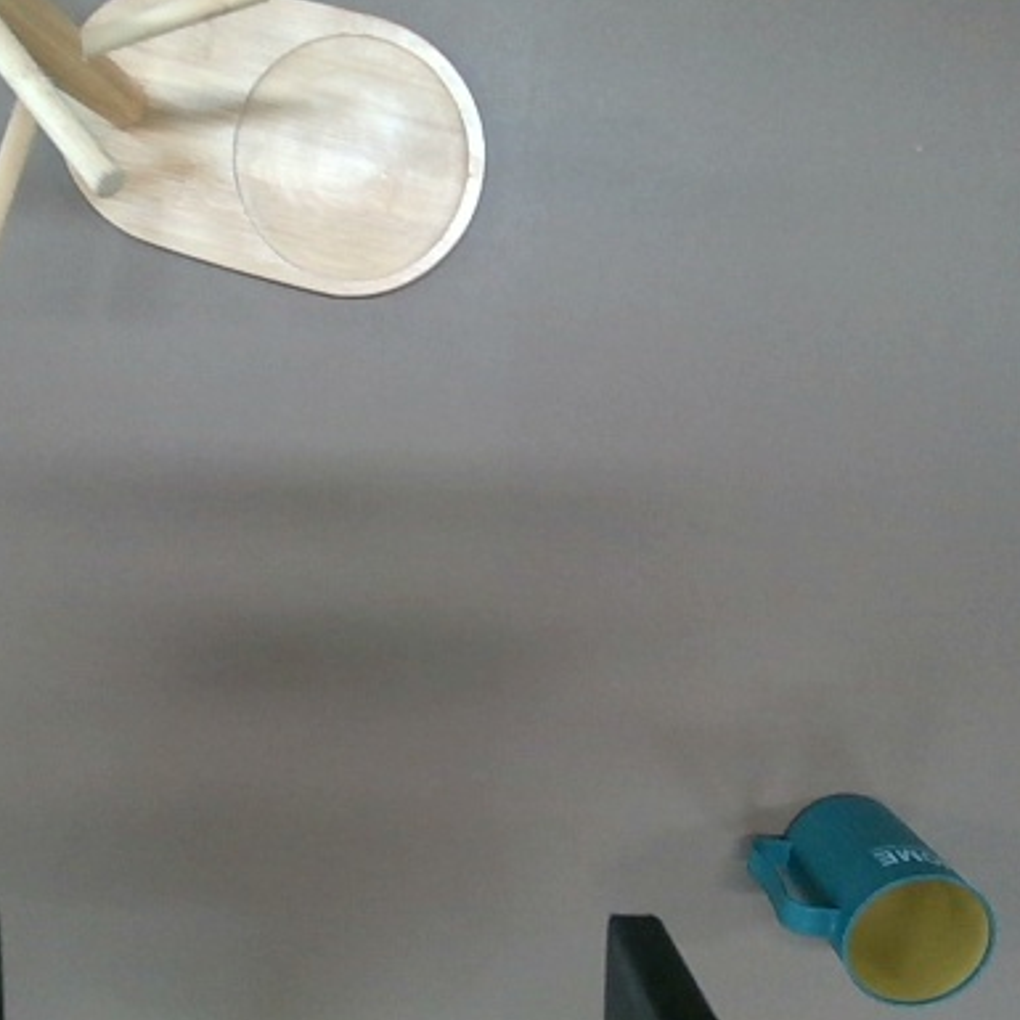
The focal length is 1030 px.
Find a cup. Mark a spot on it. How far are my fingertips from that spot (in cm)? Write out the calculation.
Where the fingertips would meet: pixel (309, 932), depth: about 16.4 cm
Cup: pixel (851, 878), depth: about 55.3 cm
Ahead = object depth - fingertip depth = 55.3 - 16.4 = 38.9 cm
Right of the fingertips: about 26.9 cm
Down from the fingertips: about 11.9 cm
Total distance = sqrt(ahead^2 + right^2 + down^2) = sqrt(38.9^2 + 26.9^2 + 11.9^2) = 48.8 cm
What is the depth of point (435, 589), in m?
0.580
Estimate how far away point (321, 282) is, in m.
0.532
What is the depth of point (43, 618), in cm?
58.2
